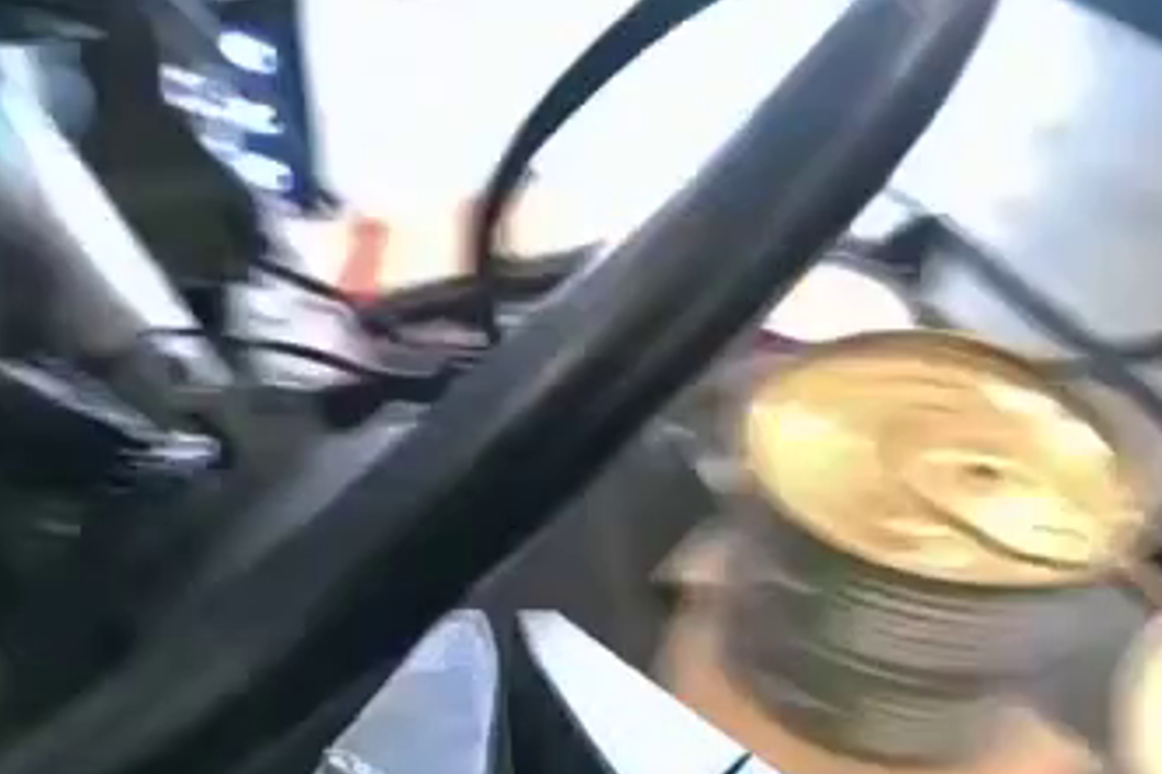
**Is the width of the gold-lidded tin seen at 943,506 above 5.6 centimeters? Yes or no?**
Yes

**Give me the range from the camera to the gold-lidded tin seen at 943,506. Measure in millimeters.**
It's about 244 millimeters away.

